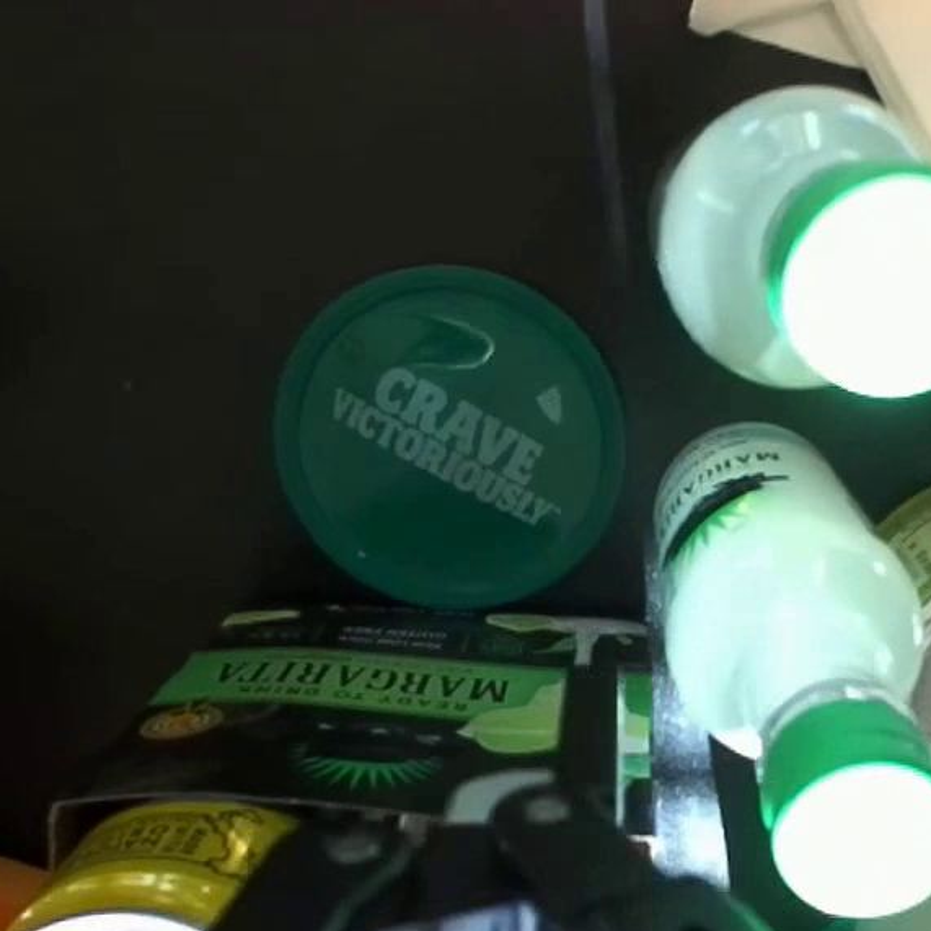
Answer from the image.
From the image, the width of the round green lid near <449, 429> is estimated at 0.087 meters.
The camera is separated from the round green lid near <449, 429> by 0.301 meters.
